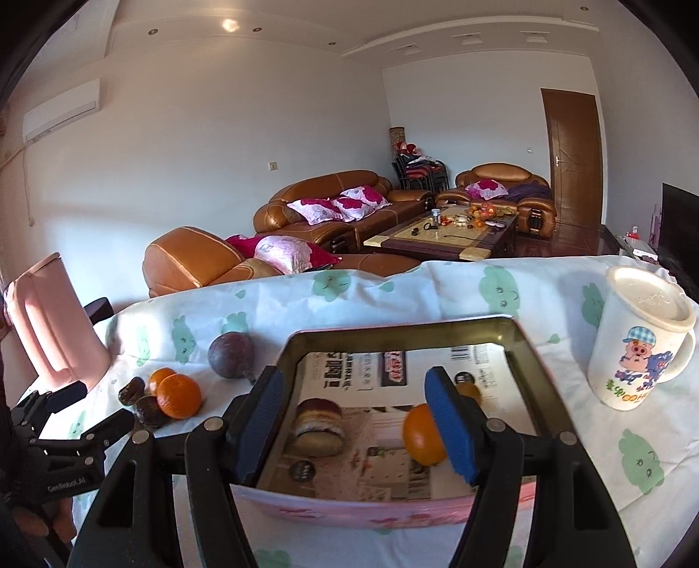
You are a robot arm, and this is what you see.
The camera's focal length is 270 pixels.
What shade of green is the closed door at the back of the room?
The door is brown, not green.
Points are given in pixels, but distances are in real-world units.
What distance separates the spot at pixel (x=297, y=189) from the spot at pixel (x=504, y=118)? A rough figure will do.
I'd say 3.2m.
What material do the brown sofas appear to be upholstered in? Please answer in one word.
Leather
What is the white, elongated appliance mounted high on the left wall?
An air conditioner.
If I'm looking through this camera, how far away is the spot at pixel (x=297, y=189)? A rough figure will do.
Looks like 2.6m.
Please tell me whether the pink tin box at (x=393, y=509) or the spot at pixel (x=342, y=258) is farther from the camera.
It's the spot at pixel (x=342, y=258).
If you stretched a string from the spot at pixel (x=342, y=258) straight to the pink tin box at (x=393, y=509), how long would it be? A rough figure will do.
1.6m or so.
